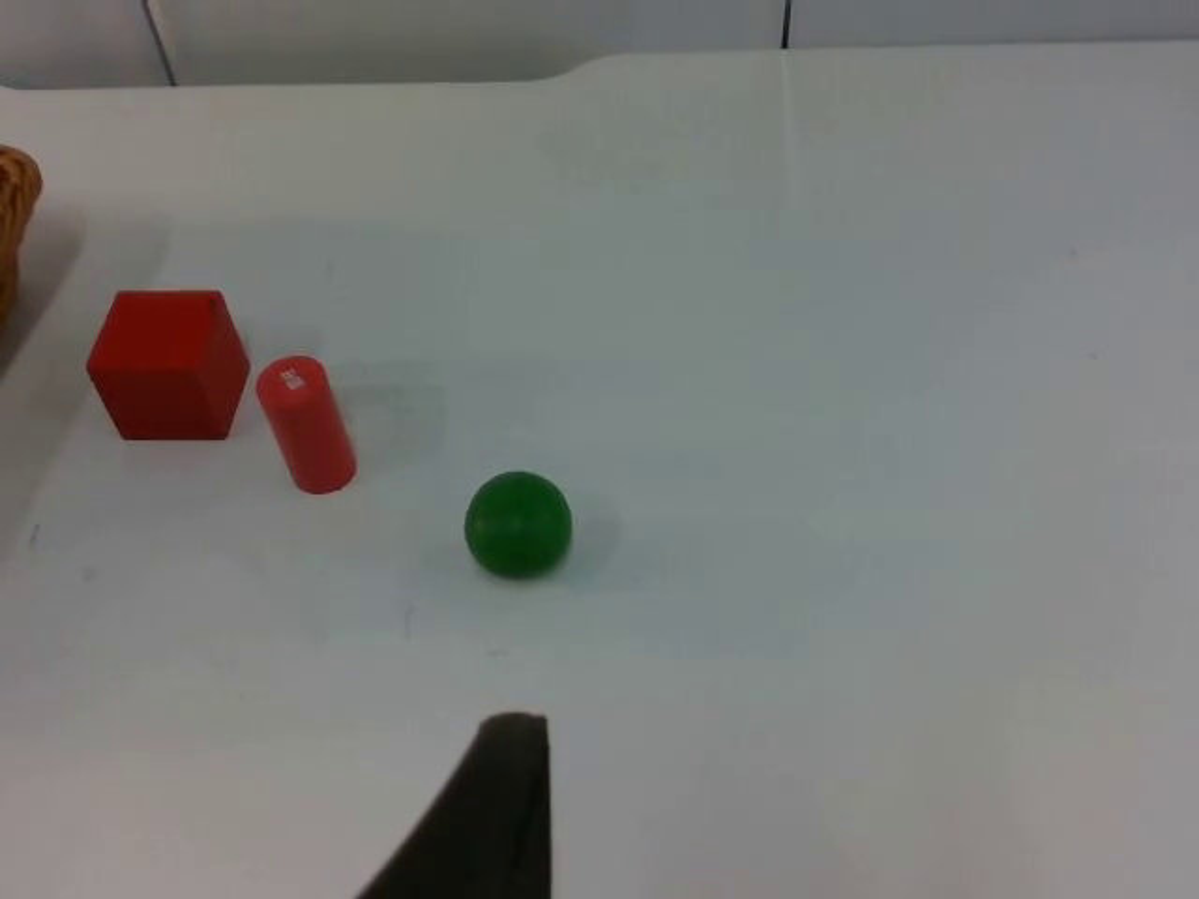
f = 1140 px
Query: How wide does the hand have to open to take the ball?
Result: In reality, the ball is 4.3 cm wide.
Query: Range to the ball?
Result: The ball lies at roughly 44.8 cm from the camera.
